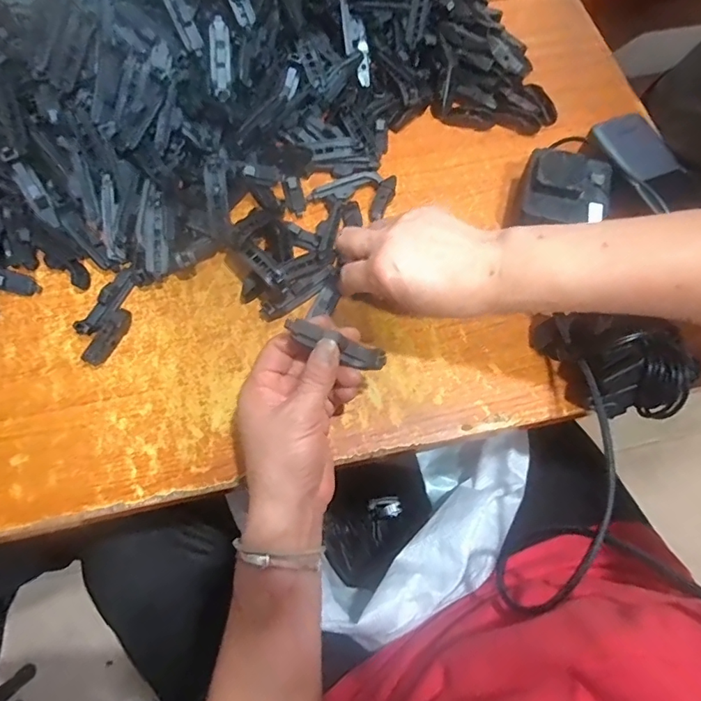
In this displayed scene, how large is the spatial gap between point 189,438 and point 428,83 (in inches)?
17.39

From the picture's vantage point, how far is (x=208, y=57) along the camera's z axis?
0.45 metres

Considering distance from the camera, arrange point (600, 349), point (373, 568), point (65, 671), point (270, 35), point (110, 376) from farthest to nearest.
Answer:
point (65, 671) → point (373, 568) → point (270, 35) → point (110, 376) → point (600, 349)

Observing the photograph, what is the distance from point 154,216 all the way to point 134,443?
0.642 feet

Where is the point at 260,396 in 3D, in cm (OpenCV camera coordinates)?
(-6.2, 3.1, 33.6)

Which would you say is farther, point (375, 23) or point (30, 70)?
point (375, 23)

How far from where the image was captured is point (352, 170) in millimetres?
474

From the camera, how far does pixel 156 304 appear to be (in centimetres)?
43.5

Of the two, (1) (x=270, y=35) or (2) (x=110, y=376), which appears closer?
(2) (x=110, y=376)

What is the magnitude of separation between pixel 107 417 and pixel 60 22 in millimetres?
349

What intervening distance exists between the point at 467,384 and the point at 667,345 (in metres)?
0.14

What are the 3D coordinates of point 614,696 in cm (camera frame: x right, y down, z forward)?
(12.3, 16.2, 22.8)

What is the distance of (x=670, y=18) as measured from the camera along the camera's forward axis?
661 millimetres

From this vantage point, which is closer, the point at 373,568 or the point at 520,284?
the point at 520,284

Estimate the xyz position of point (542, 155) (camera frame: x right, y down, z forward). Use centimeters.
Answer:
(16.8, -17.1, 42.6)

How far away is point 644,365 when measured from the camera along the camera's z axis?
1.113 feet

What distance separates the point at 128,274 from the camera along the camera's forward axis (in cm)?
43.0

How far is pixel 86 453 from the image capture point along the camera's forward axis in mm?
382

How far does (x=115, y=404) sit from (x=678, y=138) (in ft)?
2.31

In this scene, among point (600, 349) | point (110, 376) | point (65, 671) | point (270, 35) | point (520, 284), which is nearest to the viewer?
point (520, 284)

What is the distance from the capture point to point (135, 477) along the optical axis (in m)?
0.38

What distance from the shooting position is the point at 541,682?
0.858ft

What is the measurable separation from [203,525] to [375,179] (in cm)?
39.6
